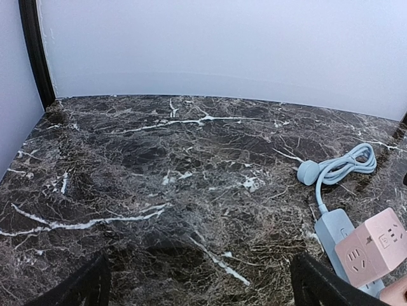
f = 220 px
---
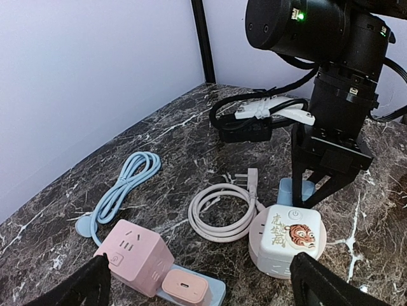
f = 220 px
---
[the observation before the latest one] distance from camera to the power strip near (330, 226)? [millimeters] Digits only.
222
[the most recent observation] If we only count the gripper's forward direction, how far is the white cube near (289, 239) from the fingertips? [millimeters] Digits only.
68
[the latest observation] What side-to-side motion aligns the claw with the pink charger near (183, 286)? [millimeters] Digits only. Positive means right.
-16
